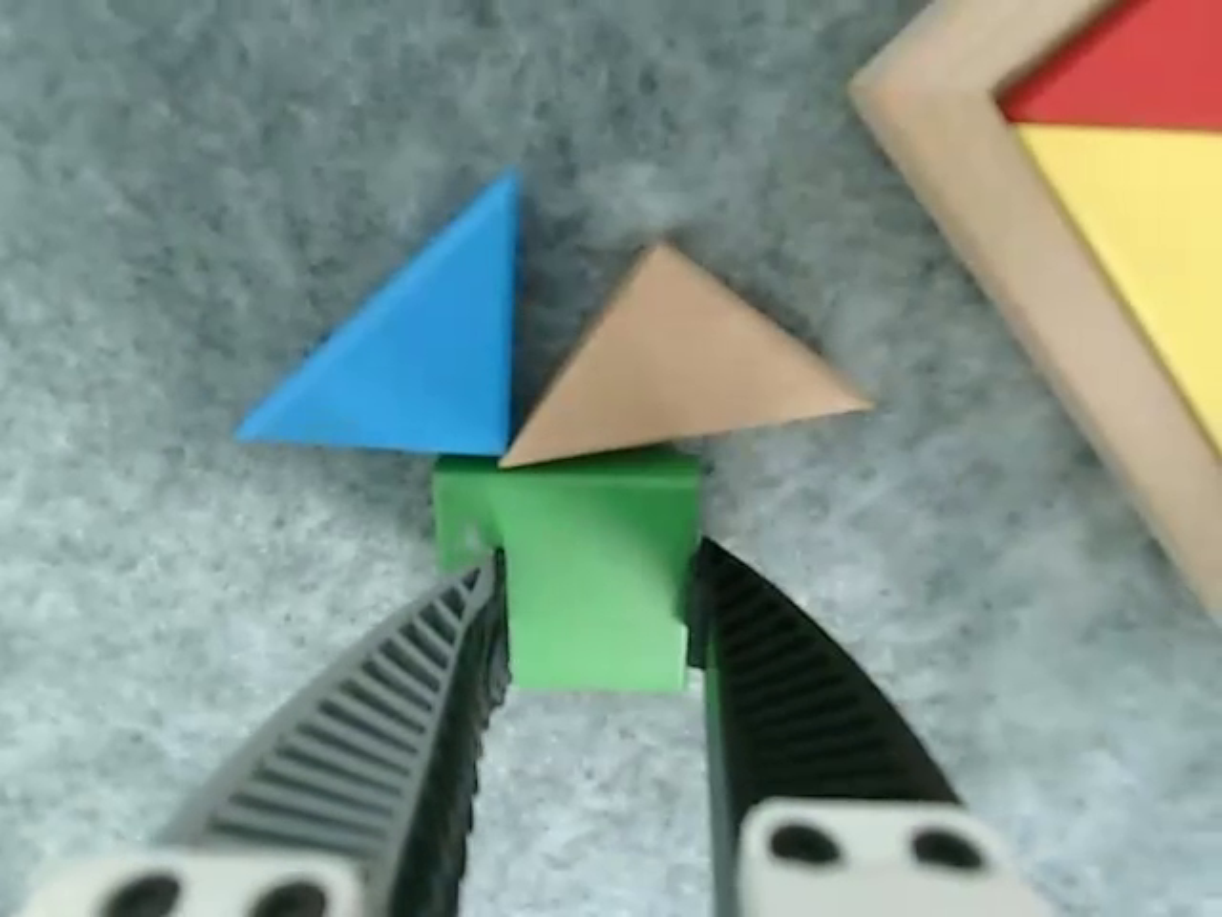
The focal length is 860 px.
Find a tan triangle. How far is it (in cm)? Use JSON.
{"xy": [667, 362], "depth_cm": 9.7}
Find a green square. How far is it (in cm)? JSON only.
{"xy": [583, 547], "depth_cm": 11.0}
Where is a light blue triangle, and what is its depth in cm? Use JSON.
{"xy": [422, 346], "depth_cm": 9.4}
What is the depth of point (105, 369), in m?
0.102
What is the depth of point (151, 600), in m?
0.115
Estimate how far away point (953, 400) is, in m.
0.111
